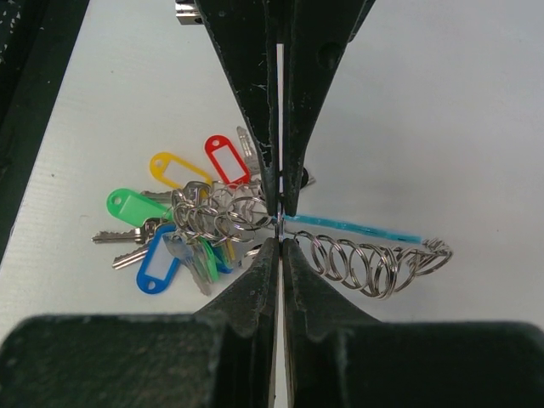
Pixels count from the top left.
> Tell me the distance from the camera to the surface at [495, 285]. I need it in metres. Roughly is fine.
Roughly 0.34 m from the viewpoint.
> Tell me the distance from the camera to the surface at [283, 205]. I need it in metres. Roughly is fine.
Roughly 0.16 m from the viewpoint.
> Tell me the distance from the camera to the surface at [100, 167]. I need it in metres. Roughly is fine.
Roughly 0.27 m from the viewpoint.
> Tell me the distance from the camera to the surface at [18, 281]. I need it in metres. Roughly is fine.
Roughly 0.23 m from the viewpoint.
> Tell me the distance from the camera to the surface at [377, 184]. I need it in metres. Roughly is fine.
Roughly 0.33 m from the viewpoint.
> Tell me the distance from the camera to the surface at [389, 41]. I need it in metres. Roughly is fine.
Roughly 0.39 m from the viewpoint.
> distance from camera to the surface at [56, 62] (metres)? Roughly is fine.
Close to 0.29 m.
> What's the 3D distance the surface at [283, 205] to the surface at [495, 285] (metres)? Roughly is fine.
It's about 0.28 m.
